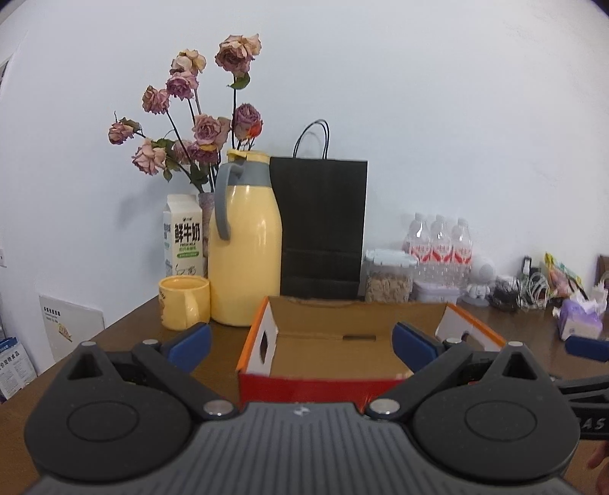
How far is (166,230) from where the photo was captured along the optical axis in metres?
0.559

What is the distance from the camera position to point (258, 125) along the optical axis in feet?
1.555

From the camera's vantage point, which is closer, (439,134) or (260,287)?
(260,287)

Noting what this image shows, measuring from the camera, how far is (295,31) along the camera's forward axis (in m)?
0.624

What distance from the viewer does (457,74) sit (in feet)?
2.031

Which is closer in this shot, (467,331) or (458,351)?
(458,351)

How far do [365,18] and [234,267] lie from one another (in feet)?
2.563

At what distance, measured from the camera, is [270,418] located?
56 mm

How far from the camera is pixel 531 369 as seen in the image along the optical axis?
6.5 centimetres

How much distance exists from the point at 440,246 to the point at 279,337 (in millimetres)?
471

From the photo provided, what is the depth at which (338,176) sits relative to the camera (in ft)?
1.929

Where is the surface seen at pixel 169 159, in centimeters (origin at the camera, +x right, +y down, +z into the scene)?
(-28.8, -20.4, 54.5)

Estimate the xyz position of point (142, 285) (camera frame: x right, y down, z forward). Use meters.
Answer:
(-0.487, 0.096, 0.766)

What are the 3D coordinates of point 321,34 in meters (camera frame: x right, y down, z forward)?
(0.054, -0.615, 0.623)

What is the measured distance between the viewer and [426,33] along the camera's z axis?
59.9 centimetres

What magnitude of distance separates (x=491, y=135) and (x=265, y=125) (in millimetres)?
653

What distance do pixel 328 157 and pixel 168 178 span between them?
1.275ft

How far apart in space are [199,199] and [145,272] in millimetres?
339

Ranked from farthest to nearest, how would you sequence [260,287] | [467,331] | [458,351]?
[260,287], [467,331], [458,351]

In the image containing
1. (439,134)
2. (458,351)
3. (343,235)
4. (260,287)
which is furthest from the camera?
(439,134)

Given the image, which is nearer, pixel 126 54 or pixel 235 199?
pixel 235 199

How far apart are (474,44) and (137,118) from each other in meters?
1.082

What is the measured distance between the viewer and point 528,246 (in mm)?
691
